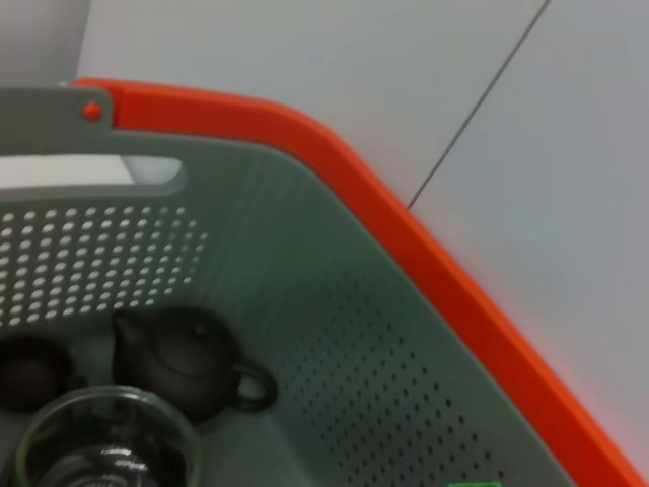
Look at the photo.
Q: I'm wondering whether the dark teapot is less wide than 20cm.
A: No
B: Yes
A: B: Yes
Q: please estimate depth for the dark teapot
A: 63.0cm
B: 108.4cm
C: 36.6cm
A: C: 36.6cm
